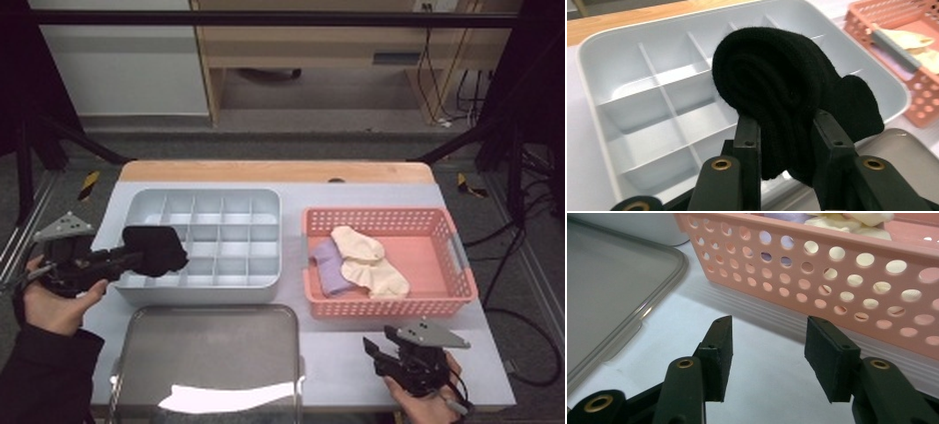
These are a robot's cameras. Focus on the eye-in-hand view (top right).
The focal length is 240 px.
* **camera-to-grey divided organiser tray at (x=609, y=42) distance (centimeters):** 26.9
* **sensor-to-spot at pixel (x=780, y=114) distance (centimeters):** 8.8
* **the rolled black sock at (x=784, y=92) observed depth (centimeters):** 8.8
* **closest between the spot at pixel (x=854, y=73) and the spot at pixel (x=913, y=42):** spot at pixel (x=854, y=73)
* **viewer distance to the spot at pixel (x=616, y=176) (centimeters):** 17.8
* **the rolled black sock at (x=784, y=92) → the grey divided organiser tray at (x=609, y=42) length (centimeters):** 25.8
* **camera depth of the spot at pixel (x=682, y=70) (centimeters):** 33.9
